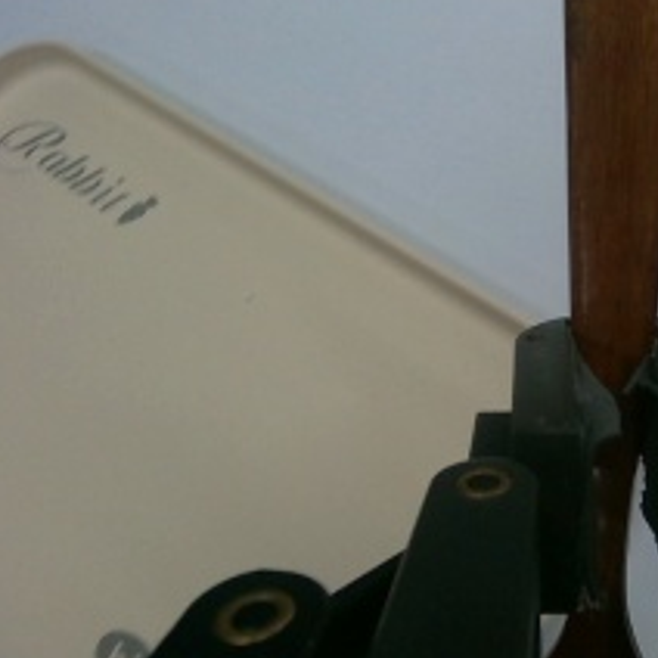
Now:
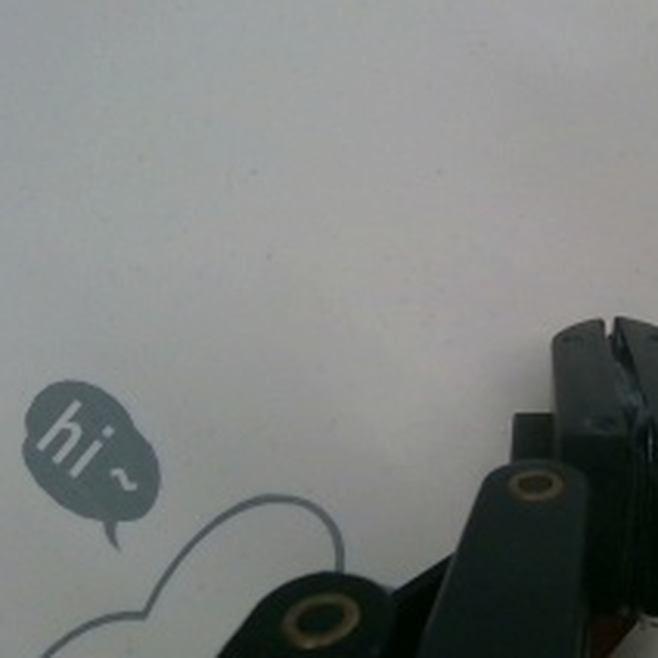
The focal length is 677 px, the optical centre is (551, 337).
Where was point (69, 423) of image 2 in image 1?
[117, 655]
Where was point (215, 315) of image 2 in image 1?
[185, 584]
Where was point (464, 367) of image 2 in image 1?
hidden
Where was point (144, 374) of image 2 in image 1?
[152, 622]
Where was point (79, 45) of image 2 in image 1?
[94, 426]
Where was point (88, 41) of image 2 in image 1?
[99, 423]
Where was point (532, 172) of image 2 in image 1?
[340, 483]
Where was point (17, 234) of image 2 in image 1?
[76, 548]
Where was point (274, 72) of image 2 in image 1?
[203, 434]
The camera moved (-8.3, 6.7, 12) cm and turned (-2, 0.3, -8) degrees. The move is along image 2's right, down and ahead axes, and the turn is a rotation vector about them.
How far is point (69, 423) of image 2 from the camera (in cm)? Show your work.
Match in image 1: (117, 655)
Lens distortion: small
Corrected for the turn = (117, 655) rotated by (2, -0.3, 8) degrees = (80, 565)
Disparity in y = 565 - 423 = 142 px
Pixels from centre = 565 - 337 = 228 px
Depth = (focal length * move down - pixels from centre * move ahead) / disparity = (677 * 6.7 - 228 * 12) / 142 = (4535.9 - 2736) / 142 = 1799.9 / 142 = 12.7 cm
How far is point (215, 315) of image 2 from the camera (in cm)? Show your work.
Match in image 1: (185, 584)
Lens distortion: small
Corrected for the turn = (185, 584) rotated by (2, -0.3, 8) degrees = (155, 505)
Disparity in y = 505 - 315 = 190 px
Pixels from centre = 505 - 337 = 168 px
Depth = (focal length * move down - pixels from centre * move ahead) / disparity = (677 * 6.7 - 168 * 12) / 190 = (4535.9 - 2016) / 190 = 2519.9 / 190 = 13.3 cm
